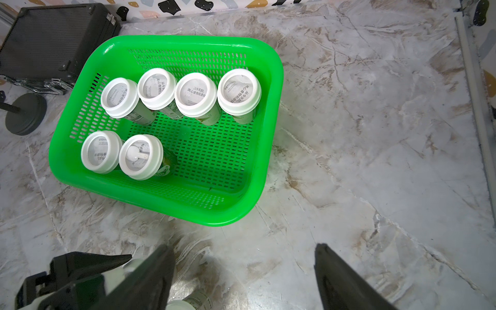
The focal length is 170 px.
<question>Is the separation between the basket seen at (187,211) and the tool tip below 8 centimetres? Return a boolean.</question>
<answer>false</answer>
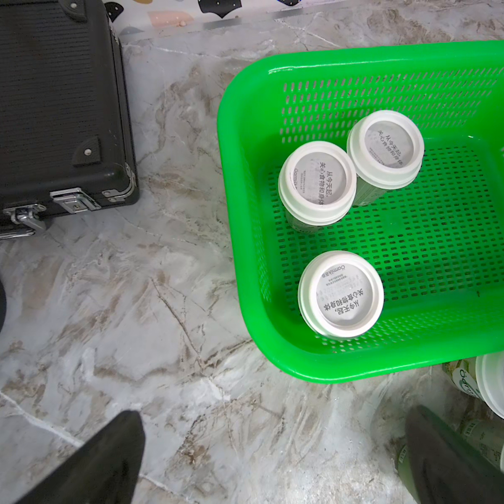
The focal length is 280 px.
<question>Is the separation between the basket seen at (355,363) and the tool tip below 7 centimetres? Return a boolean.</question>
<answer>false</answer>
